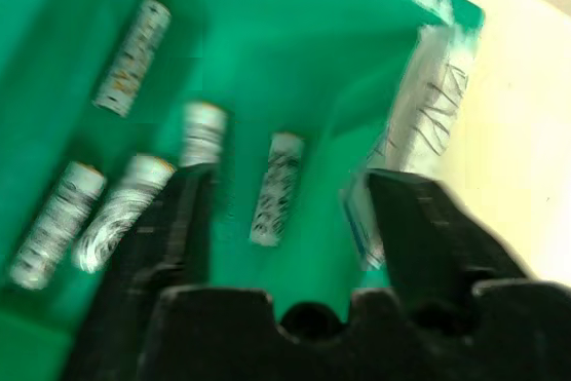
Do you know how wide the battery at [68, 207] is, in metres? 0.017 meters
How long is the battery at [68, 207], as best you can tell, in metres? 0.057 meters
